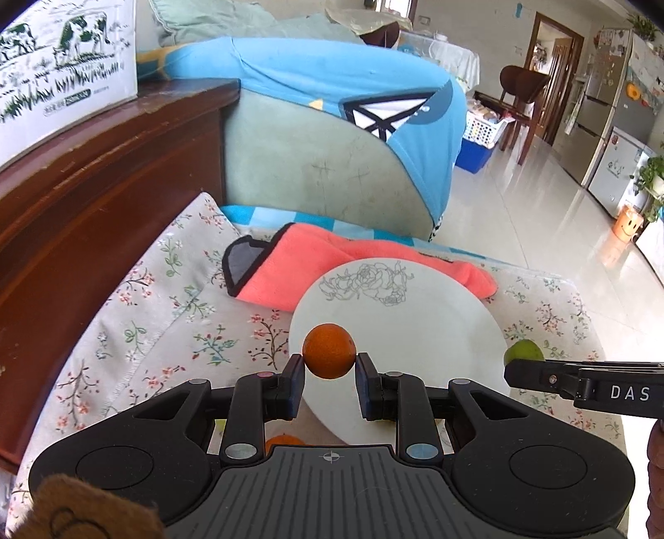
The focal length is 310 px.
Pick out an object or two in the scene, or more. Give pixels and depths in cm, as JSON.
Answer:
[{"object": "orange", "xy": [329, 350], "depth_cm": 14.2}]

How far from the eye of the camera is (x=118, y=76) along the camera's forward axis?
19.7 cm

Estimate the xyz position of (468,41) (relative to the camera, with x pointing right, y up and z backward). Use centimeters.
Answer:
(184.5, 333.4, -291.6)

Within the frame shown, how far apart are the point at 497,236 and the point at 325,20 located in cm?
121.3

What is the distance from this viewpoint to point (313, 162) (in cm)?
38.7

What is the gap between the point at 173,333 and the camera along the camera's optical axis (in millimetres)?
256

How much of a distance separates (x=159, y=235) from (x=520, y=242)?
128.5cm

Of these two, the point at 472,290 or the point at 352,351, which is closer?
the point at 352,351

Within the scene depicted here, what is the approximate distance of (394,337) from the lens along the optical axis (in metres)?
0.273

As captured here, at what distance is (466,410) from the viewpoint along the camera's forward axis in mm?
75

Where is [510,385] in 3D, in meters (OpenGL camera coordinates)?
(0.114, -0.063, -0.168)

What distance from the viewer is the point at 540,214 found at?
1.426 m

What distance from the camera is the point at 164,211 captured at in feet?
0.970

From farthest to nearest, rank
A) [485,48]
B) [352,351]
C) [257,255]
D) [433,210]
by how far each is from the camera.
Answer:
[485,48] → [433,210] → [257,255] → [352,351]

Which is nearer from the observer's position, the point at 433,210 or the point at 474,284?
the point at 474,284

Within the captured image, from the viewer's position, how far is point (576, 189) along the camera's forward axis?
210.7 centimetres

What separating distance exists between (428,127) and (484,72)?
4.215m

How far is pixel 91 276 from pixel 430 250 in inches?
15.38
